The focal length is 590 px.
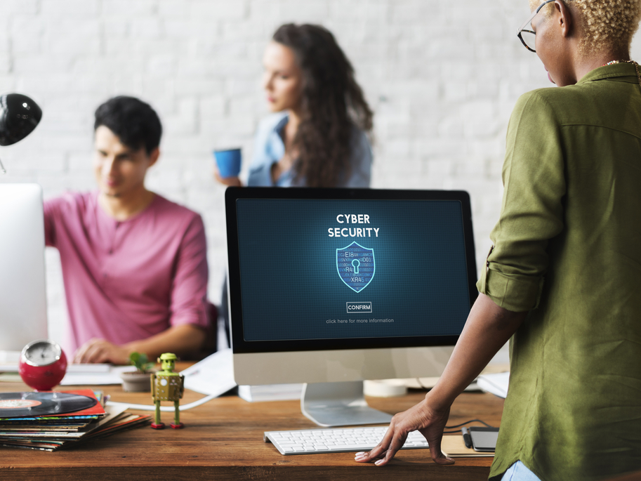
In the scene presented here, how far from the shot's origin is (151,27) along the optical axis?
8.74ft

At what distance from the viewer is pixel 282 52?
2.68 m

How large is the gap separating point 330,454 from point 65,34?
242 cm

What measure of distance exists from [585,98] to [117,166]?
6.87 ft

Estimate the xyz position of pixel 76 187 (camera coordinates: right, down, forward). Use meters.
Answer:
(-1.09, -0.24, 2.61)

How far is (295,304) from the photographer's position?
1.13 m

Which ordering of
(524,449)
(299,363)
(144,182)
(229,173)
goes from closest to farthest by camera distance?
(524,449) < (299,363) < (229,173) < (144,182)

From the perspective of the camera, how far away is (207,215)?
8.82 ft

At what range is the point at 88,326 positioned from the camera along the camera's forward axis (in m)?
2.47

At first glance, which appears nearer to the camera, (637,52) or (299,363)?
(299,363)

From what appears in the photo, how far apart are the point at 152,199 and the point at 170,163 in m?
0.21

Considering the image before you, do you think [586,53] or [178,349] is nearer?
[586,53]

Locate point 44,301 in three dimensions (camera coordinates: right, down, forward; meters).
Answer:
(-0.64, 0.14, 1.35)

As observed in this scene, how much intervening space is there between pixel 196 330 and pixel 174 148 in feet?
2.87

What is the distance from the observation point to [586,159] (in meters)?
0.73

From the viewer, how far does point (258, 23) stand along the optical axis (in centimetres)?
270

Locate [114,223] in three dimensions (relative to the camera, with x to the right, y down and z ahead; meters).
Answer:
(-0.87, -0.07, 2.48)

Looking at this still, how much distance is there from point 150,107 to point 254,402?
1.69 meters

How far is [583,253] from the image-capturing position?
0.72m

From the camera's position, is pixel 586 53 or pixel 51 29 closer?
pixel 586 53

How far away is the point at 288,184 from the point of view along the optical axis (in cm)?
266

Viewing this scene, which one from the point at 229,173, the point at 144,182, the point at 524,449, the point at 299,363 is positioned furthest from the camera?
the point at 144,182

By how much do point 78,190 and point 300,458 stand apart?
2.09 metres
